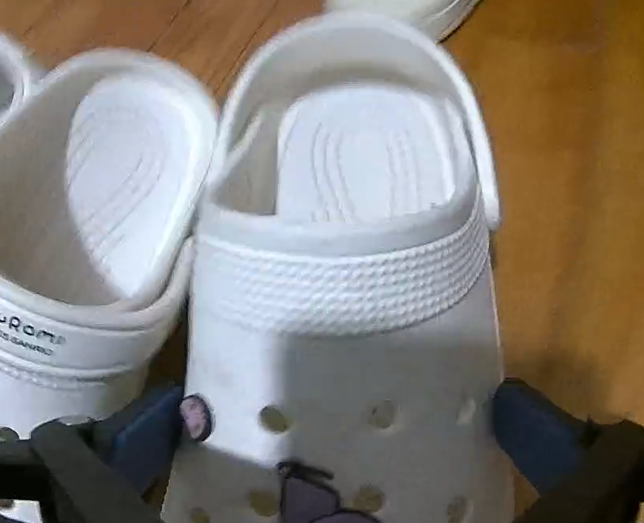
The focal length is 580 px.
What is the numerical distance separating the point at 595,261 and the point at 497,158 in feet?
0.23

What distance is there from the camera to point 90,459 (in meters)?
0.08

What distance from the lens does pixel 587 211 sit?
0.26m

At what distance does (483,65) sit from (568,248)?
4.70 inches

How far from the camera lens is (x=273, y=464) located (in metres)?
0.11

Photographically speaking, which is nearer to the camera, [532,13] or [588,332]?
[588,332]

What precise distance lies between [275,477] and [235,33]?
30.7 centimetres

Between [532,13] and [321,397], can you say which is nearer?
[321,397]

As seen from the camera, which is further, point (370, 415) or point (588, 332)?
point (588, 332)

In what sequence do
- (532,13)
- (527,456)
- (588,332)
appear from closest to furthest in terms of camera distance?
(527,456)
(588,332)
(532,13)

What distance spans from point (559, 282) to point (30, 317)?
0.673ft

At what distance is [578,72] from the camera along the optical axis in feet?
0.97

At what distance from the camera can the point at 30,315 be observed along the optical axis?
0.13 metres

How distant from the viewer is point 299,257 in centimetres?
11.3

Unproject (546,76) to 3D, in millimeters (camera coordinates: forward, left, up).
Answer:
(298, -122, 101)

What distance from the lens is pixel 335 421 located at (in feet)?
0.36

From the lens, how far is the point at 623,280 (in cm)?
23.7

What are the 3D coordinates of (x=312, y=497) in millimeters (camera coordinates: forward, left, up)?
(107, 2, -45)

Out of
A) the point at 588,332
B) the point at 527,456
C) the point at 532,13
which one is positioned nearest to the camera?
the point at 527,456

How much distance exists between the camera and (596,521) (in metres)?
0.06

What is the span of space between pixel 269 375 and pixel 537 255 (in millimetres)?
175

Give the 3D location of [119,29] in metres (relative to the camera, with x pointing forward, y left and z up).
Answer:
(0.373, 0.141, 0.160)
